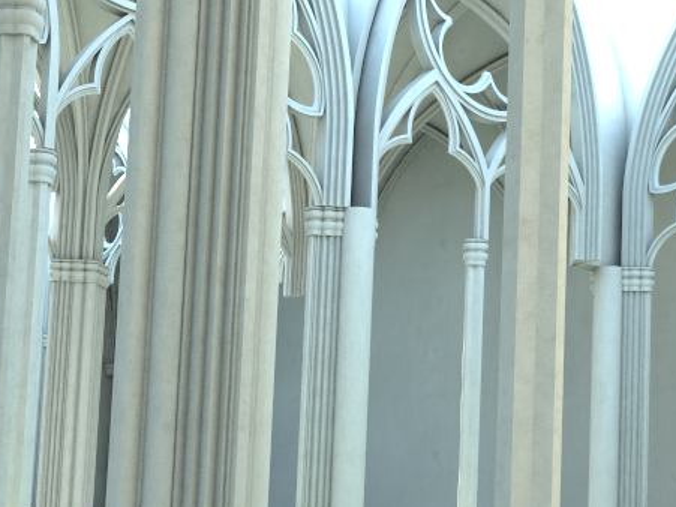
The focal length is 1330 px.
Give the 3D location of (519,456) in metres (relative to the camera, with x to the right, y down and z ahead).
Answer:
(0.48, 0.54, 3.56)

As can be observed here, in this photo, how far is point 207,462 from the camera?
4.62 metres

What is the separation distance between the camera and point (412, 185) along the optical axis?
75.3 feet

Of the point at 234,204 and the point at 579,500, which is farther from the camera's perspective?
the point at 579,500

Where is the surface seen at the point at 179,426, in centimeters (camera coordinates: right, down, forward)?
(-56, 61, 467)

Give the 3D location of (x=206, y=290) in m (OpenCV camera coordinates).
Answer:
(-0.47, 0.13, 4.74)

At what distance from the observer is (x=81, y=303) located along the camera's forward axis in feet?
48.7

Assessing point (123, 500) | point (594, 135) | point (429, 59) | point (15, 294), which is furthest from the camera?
point (594, 135)

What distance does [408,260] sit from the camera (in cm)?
2277

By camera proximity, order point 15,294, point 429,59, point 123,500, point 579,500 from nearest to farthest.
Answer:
point 123,500, point 15,294, point 429,59, point 579,500

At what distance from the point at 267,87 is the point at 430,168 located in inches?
701

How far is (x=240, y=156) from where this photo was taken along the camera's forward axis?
4803mm

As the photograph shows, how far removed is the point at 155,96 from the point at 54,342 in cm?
1031

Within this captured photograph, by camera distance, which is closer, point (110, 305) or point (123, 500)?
point (123, 500)

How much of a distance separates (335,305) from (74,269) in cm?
465

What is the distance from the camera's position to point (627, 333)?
13787mm

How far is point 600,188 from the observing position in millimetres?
13631

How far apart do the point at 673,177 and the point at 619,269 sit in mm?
5456

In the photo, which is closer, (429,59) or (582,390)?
(429,59)

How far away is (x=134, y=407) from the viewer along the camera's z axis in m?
4.70

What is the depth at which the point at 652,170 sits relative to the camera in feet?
45.9

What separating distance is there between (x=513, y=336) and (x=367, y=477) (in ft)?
63.9

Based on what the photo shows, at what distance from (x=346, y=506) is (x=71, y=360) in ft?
16.2
